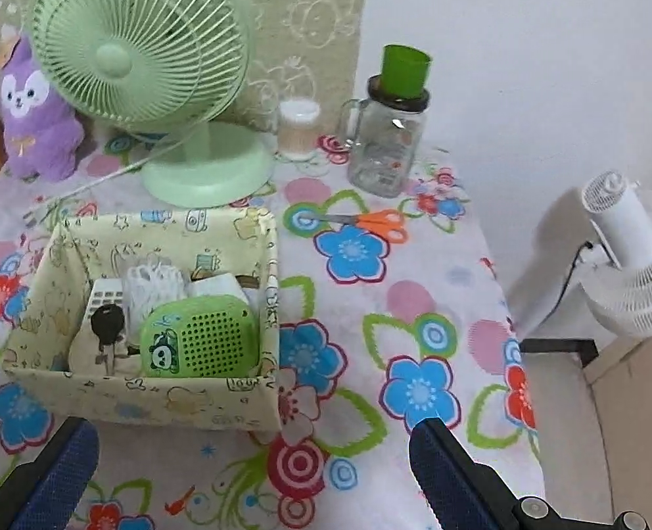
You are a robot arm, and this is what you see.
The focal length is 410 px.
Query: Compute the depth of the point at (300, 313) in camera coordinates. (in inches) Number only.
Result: 15.3
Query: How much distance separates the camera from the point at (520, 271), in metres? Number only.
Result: 0.891
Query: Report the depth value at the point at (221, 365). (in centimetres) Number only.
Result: 29.1
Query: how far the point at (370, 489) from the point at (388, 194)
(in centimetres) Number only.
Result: 34.8
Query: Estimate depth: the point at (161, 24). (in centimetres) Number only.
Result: 25.1
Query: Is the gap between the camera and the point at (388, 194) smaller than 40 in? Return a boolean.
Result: True
